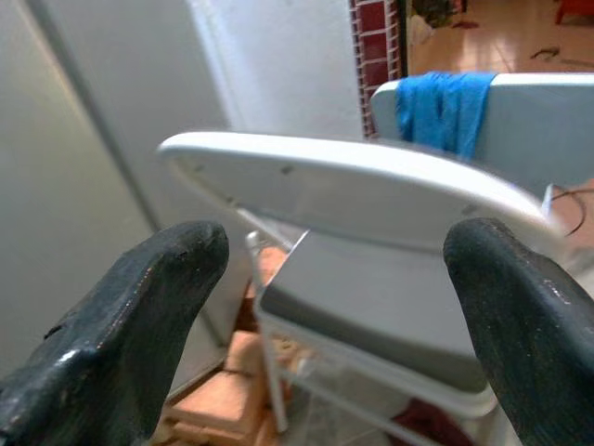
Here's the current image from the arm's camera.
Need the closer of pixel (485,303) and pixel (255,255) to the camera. pixel (485,303)
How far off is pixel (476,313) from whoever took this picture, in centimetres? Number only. 8.8
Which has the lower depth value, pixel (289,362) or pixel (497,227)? pixel (497,227)
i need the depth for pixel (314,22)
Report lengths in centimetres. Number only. 70.7
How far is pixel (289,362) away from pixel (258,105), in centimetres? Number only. 60.8
